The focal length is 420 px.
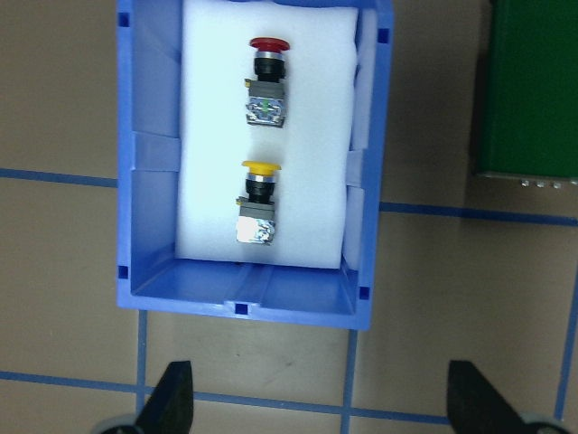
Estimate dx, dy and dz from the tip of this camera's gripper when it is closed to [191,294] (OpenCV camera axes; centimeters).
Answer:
(-10.1, 0.9, 20.7)

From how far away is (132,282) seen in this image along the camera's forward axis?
0.359m

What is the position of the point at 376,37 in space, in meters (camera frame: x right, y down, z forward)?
(0.067, -0.144, 0.332)

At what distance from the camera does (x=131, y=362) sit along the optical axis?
1.559 ft

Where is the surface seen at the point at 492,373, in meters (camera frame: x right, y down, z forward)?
(0.223, 0.172, 0.463)

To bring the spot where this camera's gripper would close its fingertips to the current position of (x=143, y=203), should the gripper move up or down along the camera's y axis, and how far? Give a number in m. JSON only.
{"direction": "up", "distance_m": 0.070}

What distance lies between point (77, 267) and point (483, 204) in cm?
44.6

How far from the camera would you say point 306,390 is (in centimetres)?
47.3

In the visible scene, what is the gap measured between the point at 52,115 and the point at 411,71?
1.247ft

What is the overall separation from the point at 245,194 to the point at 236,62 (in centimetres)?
12.8

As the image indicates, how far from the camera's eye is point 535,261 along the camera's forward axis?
0.448 meters

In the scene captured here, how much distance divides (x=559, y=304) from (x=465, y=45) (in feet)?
0.960

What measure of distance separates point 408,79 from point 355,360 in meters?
0.307

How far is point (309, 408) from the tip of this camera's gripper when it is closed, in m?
0.352

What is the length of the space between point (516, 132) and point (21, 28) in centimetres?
50.8

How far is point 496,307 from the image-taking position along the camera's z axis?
1.492ft

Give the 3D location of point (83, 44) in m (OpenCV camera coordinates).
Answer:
(-0.217, -0.182, 0.437)

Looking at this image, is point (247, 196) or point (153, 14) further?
point (247, 196)

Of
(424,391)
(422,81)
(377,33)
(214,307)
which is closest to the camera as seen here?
(377,33)

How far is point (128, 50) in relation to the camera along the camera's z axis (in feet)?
1.092

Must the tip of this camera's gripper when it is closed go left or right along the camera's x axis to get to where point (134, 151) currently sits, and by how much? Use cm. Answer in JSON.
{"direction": "left", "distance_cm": 14.2}

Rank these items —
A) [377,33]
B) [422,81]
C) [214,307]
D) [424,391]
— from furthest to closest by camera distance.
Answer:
1. [424,391]
2. [422,81]
3. [214,307]
4. [377,33]

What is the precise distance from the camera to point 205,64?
0.408 metres

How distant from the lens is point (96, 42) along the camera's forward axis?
1.430 ft

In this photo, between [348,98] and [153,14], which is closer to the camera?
[153,14]

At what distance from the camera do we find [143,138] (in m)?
0.356

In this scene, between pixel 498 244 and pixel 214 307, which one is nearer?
pixel 214 307
